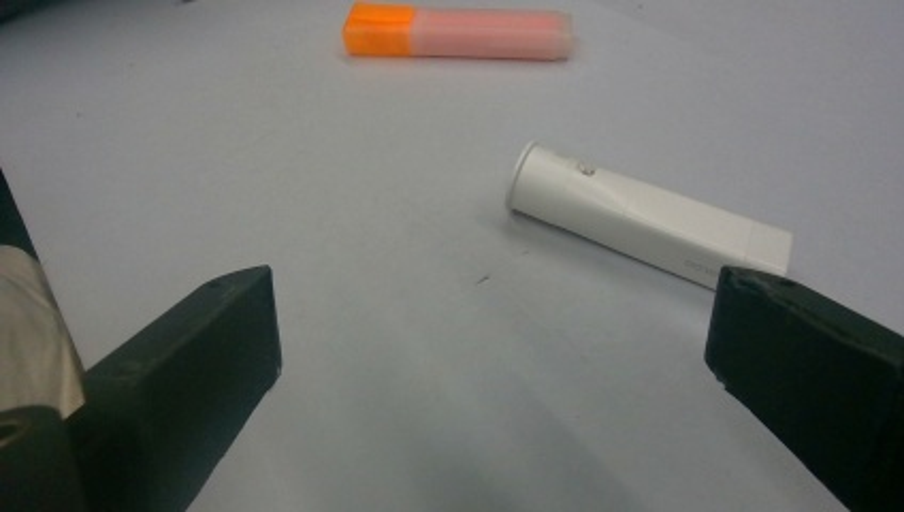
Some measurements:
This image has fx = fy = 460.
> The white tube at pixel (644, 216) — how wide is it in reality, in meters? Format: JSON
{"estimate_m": 0.024}
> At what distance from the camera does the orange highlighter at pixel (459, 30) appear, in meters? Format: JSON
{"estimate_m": 0.227}
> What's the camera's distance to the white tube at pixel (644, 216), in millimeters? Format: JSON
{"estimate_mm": 147}
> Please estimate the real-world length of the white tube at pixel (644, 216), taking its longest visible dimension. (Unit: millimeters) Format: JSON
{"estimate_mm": 87}
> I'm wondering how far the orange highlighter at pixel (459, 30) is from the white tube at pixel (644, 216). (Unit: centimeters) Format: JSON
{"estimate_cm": 13.9}
